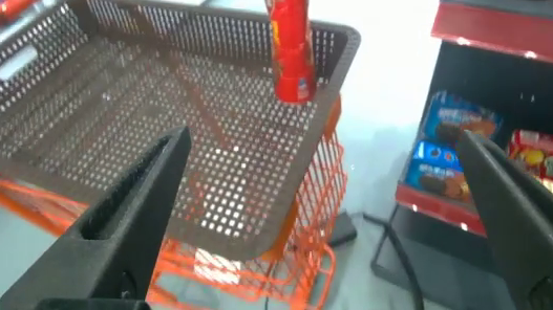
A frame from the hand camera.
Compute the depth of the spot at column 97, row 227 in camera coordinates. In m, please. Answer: 0.086 m.
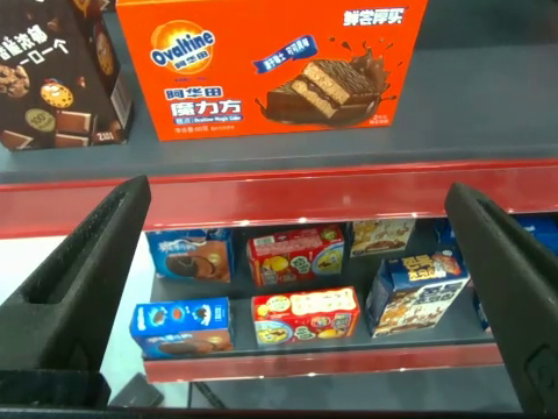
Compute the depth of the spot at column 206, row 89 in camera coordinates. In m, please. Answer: 0.235 m.
